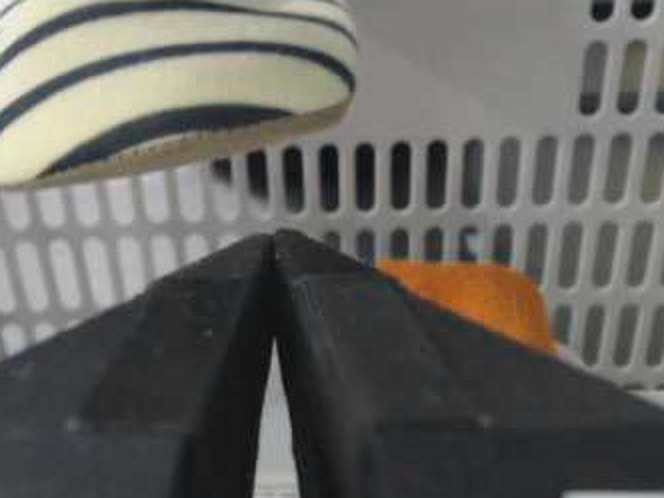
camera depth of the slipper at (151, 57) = 22.6 cm
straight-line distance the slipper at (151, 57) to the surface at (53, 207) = 25.2 cm
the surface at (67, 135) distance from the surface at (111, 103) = 1.0 cm
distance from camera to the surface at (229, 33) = 23.1 cm
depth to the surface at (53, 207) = 46.7 cm
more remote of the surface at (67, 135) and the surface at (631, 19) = the surface at (631, 19)
